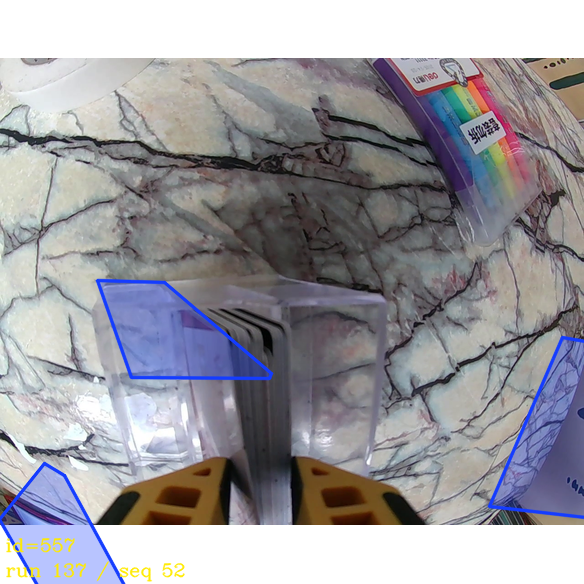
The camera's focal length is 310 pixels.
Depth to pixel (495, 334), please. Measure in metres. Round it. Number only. 0.17
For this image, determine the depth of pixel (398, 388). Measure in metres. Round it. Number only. 0.17
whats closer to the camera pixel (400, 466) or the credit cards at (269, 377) credit cards at (269, 377)
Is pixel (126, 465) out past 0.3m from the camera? No
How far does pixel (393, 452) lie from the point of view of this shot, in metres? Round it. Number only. 0.17
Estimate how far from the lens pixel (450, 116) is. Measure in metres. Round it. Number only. 0.13
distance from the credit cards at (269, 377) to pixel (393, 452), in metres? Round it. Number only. 0.16
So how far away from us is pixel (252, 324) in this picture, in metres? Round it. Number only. 0.08
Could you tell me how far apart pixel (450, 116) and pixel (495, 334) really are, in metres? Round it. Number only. 0.15
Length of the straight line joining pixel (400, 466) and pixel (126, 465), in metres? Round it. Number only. 0.19
